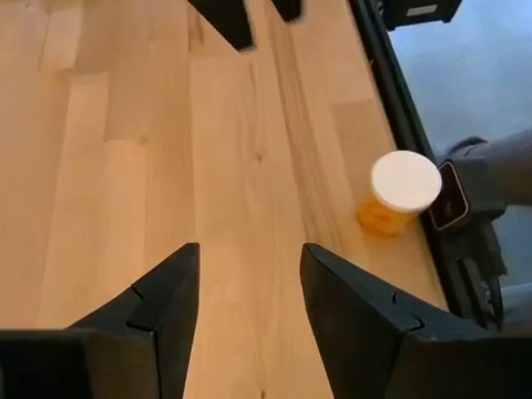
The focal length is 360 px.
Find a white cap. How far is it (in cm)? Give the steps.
Location: (407, 183)
Edge pixels: (371, 181), (440, 181)
Apparent span = 440 - 371 = 69 px
Actual span ≈ 4.5 cm
Depth = focal length × actual span / apparent span = 360 × 4.5 / 69 = 23.5 cm
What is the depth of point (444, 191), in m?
0.269
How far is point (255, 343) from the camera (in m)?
0.277
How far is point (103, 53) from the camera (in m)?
0.435
